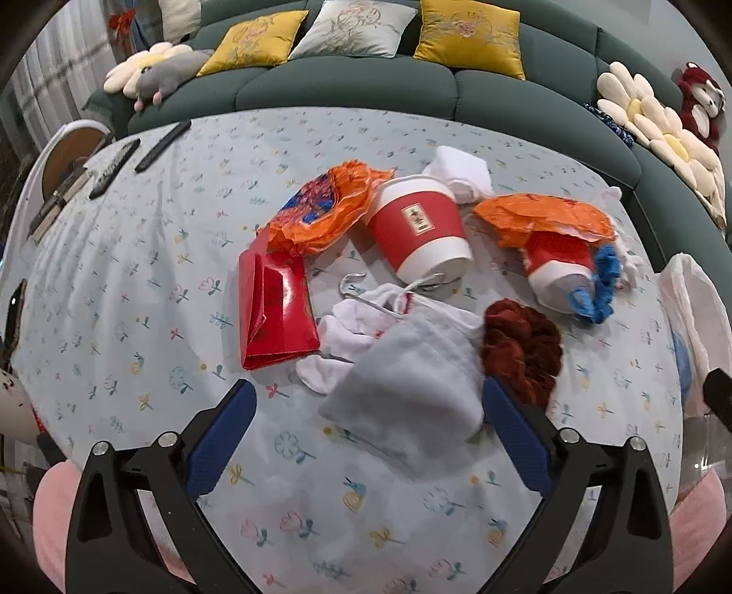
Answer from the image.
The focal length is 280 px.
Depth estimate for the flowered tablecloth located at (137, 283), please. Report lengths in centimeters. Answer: 21.0
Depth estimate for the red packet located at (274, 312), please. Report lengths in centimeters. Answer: 18.6
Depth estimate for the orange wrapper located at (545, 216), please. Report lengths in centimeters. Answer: 18.0
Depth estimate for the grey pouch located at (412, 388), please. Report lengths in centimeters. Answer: 14.0
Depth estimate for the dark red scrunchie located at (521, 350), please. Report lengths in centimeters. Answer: 15.1
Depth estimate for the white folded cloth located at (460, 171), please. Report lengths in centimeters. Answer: 24.7
